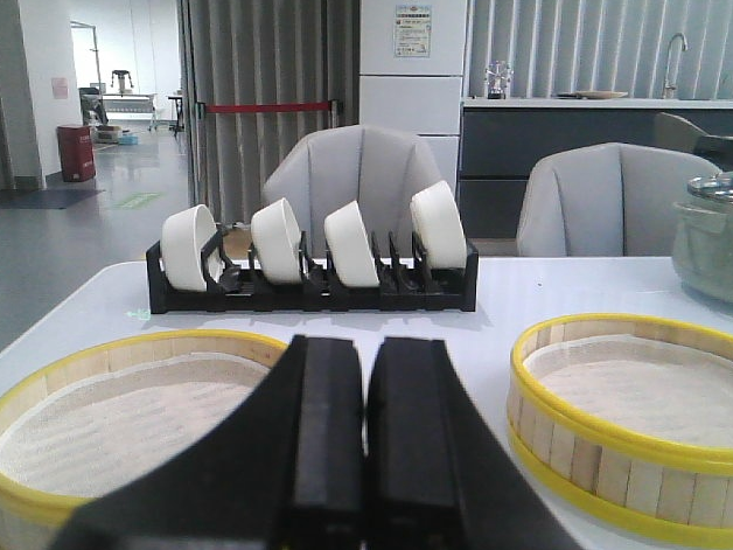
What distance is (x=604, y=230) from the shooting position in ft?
3.59

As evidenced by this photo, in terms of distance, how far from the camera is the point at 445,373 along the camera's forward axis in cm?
10.3

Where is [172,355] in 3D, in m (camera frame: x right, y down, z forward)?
(-0.170, 0.070, 0.507)

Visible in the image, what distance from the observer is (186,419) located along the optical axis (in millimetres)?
444

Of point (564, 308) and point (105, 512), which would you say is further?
point (564, 308)

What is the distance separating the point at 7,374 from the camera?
1.854 feet

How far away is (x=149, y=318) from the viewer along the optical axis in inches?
27.38

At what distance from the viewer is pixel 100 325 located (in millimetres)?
676

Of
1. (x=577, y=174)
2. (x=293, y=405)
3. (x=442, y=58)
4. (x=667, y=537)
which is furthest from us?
(x=442, y=58)

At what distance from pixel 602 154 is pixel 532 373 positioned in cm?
75.9

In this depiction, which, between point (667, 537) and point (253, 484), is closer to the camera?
point (253, 484)

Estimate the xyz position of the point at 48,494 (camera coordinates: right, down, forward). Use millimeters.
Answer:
(-168, 116, 310)

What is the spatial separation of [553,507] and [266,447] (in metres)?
0.37

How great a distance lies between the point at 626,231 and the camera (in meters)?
1.10

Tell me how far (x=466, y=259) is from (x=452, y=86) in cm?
248.5

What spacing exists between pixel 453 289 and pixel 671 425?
13.02 inches

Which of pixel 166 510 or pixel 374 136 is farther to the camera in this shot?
pixel 374 136

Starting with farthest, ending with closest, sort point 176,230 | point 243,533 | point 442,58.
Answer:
point 442,58 > point 176,230 > point 243,533

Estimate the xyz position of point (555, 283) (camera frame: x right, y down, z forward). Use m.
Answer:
(0.271, 0.011, 0.828)

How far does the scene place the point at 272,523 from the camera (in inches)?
2.59

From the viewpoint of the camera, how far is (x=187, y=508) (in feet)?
0.22

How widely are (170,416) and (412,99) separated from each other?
2792 millimetres

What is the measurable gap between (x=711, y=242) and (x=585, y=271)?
0.19 meters
